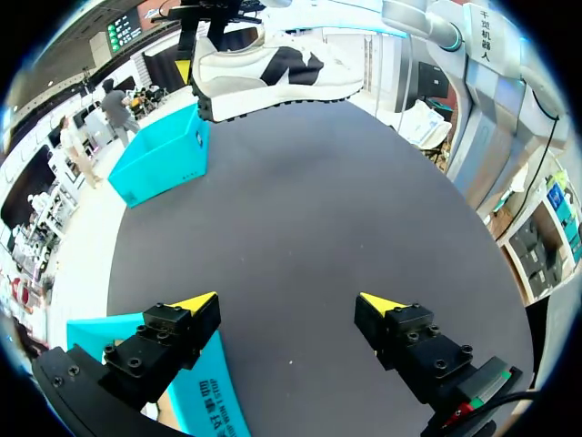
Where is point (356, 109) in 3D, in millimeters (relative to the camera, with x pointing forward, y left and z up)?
(673, -280, 475)

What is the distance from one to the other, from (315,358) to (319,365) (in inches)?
0.54

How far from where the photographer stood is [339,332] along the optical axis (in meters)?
0.244

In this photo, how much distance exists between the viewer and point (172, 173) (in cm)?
45.2

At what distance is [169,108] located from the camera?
388.4 cm

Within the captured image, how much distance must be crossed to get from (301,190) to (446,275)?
354 mm

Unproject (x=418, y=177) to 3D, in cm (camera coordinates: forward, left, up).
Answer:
(41.1, -33.8, 11.8)

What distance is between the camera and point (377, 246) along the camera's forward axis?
32.0cm

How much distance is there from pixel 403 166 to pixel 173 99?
6874 mm

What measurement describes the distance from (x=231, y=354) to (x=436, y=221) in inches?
18.42

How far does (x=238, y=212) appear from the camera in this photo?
15.78 inches

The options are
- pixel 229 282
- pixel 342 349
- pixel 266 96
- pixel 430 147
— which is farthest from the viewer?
pixel 430 147

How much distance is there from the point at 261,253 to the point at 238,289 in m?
0.077

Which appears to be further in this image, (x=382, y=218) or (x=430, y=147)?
(x=430, y=147)

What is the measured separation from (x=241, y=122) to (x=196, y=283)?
2.101ft

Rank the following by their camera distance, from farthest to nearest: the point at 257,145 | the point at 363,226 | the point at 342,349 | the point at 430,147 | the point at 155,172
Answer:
the point at 430,147 > the point at 257,145 > the point at 155,172 > the point at 363,226 > the point at 342,349

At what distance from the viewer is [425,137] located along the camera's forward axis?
110.9cm

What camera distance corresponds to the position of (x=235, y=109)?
0.662 ft

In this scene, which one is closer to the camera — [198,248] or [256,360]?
[256,360]

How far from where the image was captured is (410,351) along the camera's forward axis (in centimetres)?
4.5

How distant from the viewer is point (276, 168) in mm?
472

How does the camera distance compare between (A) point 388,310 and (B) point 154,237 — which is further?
(B) point 154,237

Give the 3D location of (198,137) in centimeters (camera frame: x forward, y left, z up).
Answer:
(49.8, 27.6, 26.2)
